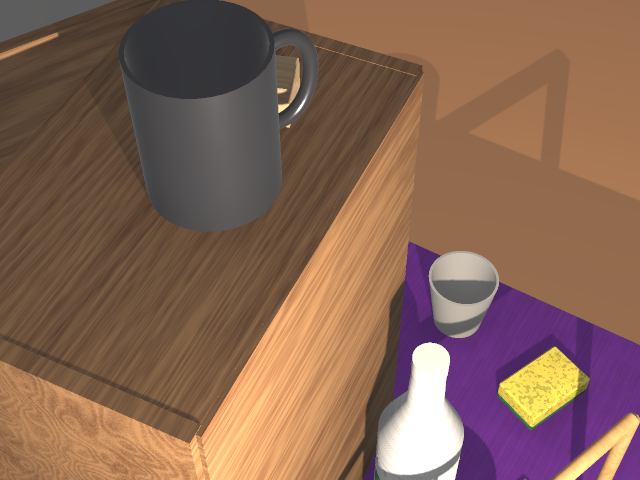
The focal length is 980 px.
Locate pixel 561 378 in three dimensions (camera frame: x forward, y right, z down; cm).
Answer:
(108.5, 26.7, 15.3)

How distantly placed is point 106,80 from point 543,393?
614mm

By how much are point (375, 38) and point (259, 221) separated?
6.297ft

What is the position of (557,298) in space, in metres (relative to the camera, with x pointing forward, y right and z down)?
(1.935, 0.469, 0.115)

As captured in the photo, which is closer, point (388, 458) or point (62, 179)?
point (62, 179)

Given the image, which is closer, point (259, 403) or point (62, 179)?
point (259, 403)

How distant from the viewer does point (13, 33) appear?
2.132m

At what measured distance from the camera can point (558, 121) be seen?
7.412 feet

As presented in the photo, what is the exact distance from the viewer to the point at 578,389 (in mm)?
1082

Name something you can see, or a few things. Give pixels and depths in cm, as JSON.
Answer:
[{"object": "mug", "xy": [215, 134], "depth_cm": 54.5}, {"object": "sponge", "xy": [542, 387], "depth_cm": 107.8}]

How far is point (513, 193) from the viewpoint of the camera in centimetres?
211.6

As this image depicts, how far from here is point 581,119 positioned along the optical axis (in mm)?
2263

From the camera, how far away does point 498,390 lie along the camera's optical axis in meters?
1.092

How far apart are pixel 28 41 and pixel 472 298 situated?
63.5 cm

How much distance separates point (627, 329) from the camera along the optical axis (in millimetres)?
1886

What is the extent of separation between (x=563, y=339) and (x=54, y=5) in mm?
1524

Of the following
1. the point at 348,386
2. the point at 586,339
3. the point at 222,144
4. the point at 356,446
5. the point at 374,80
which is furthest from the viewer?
the point at 586,339

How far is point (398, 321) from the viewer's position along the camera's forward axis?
925 mm
